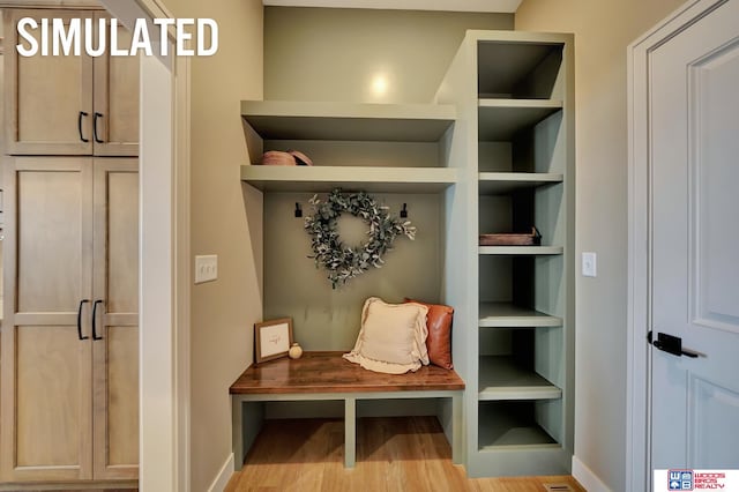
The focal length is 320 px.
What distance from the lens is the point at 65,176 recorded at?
64.9 inches

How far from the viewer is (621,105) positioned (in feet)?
4.80

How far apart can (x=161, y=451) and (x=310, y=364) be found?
0.97 m

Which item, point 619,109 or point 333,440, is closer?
point 619,109

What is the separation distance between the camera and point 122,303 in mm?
1648

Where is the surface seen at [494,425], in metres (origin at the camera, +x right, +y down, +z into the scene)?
(0.80, 1.15, 2.06)

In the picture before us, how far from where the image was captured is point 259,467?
189 centimetres

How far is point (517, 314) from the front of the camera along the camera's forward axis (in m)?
1.95

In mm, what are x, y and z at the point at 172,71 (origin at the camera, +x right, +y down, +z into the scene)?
(-770, -685, 1258)

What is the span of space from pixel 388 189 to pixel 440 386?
4.31 feet

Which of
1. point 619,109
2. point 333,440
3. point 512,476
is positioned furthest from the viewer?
point 333,440

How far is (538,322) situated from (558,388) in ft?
1.28

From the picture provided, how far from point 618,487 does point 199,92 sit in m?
2.63

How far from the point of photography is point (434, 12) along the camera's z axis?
2447 mm

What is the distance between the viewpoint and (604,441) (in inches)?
62.2

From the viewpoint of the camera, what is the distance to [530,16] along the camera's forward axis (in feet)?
7.36

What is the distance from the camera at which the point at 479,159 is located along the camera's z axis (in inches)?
95.7

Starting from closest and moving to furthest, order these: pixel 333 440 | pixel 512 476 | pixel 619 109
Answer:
pixel 619 109 → pixel 512 476 → pixel 333 440

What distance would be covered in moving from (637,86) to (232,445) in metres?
2.69

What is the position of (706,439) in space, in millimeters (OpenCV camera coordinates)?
(1208, 694, 1153)

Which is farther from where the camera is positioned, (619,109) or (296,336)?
(296,336)

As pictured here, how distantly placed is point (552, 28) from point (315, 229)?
6.45 ft
